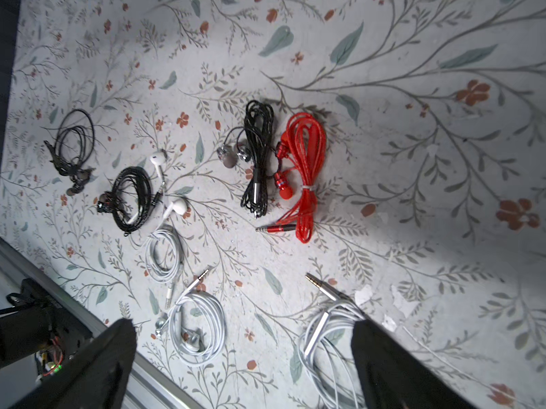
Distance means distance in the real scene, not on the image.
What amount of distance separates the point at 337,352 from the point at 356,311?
3.6 cm

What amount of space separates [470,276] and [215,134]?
23.0 cm

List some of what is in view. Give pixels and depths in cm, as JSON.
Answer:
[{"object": "white earphones", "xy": [200, 329], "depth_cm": 24.0}, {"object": "black coil", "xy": [258, 152], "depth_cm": 20.5}]

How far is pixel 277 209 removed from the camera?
0.213 m

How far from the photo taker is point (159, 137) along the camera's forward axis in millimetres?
261

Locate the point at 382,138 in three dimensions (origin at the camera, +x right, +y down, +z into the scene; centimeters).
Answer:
(8.2, -4.7, 18.5)

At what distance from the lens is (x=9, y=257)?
389 millimetres

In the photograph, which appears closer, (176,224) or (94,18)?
(176,224)

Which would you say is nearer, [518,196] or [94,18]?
[518,196]

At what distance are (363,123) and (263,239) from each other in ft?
0.406

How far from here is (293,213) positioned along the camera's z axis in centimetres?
20.5

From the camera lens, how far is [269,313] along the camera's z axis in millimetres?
214

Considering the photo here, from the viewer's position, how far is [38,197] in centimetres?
35.8

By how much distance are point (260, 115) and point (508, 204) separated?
18.2cm

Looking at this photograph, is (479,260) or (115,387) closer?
(115,387)

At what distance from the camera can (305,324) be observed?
20.4 centimetres

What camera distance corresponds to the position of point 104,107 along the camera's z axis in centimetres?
29.6

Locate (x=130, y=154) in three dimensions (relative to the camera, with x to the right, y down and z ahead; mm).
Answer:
(-187, -60, 278)
